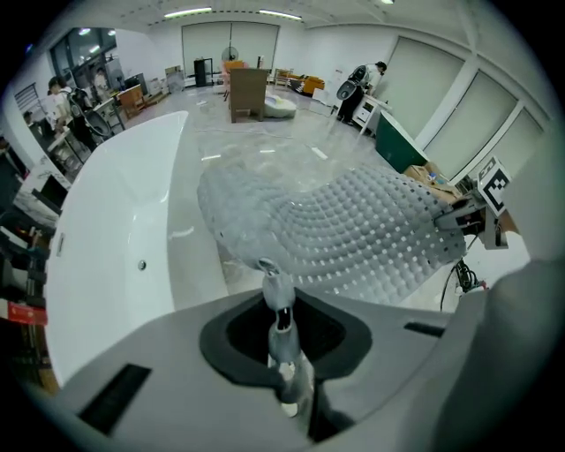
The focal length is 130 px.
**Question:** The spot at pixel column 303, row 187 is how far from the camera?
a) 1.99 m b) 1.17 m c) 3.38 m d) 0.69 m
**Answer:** b

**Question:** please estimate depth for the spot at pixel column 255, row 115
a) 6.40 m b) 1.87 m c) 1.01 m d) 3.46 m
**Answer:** b

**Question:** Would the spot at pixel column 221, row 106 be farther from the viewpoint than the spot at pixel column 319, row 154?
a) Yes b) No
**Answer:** a

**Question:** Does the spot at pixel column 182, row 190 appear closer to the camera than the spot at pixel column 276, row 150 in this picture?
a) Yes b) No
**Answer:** a

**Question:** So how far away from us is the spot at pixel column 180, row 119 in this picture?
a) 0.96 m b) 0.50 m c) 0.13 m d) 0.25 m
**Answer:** b

